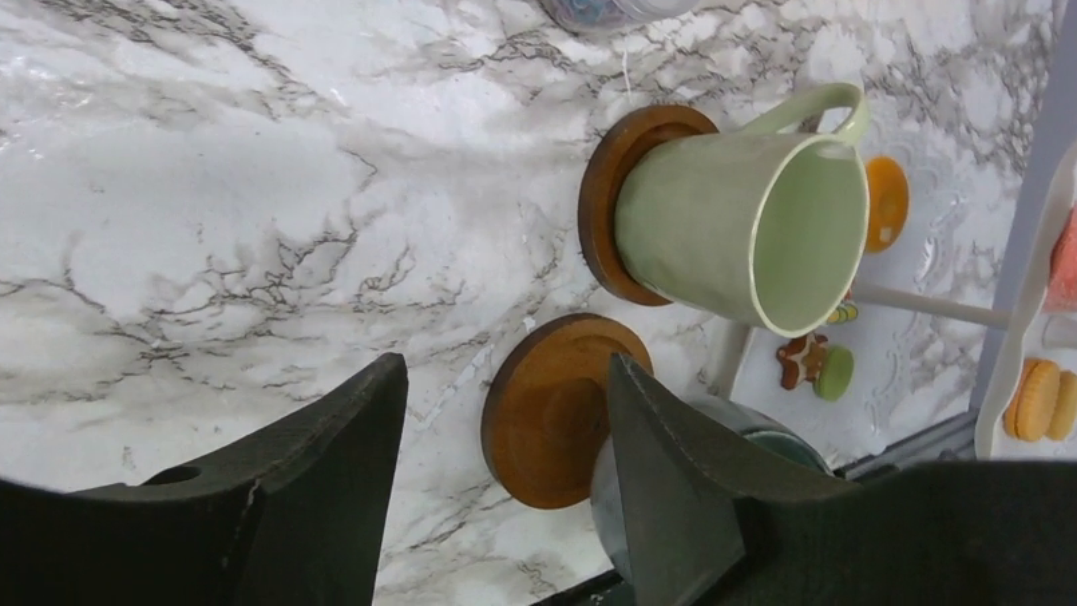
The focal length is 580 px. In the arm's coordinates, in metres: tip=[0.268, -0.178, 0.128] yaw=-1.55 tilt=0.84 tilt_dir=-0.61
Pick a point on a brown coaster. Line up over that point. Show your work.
Brown coaster: pixel (546, 428)
Spot straight below the gripper: (362, 286)
Gap right in the picture ≈ 0.087 m
Gap up in the picture ≈ -0.084 m
Picture right, in the arm's axes = (cos(yaw), sin(yaw)) = (cos(-1.55), sin(-1.55)) = (0.021, -1.000)
Picture up, in the arm's axes = (-sin(yaw), cos(yaw)) = (1.000, 0.021)
Move = gap right × picture right + gap up × picture up = 0.087 × (0.021, -1.000) + (-0.084) × (1.000, 0.021) = (-0.082, -0.089) m
Goal = tip + move = (0.268, -0.178) + (-0.082, -0.089) = (0.186, -0.267) m
Distance to move = √((-0.082)² + (-0.089)²) = 0.121 m
Lined up to begin with (within 0.02 m)? 0.121 ≥ 0.02, so no
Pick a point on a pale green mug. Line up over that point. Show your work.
Pale green mug: pixel (743, 201)
Spot straight below the gripper: (362, 286)
Gap right in the picture ≈ 0.123 m
Gap up in the picture ≈ 0.036 m
Picture right, in the arm's axes = (cos(yaw), sin(yaw)) = (cos(-1.55), sin(-1.55)) = (0.021, -1.000)
Picture up, in the arm's axes = (-sin(yaw), cos(yaw)) = (1.000, 0.021)
Move = gap right × picture right + gap up × picture up = 0.123 × (0.021, -1.000) + 0.036 × (1.000, 0.021) = (0.039, -0.122) m
Goal = tip + move = (0.268, -0.178) + (0.039, -0.122) = (0.307, -0.300) m
Distance to move = √(0.039² + (-0.122)²) = 0.128 m
Lined up to begin with (within 0.02 m)? 0.128 ≥ 0.02, so no
